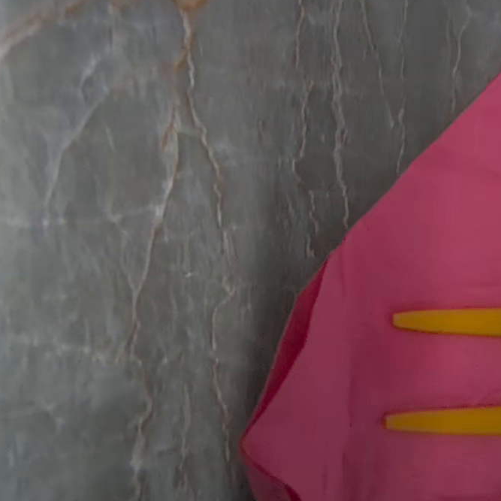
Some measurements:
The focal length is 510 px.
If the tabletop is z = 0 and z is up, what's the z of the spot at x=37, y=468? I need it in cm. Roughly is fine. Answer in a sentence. Its height is 0 cm.
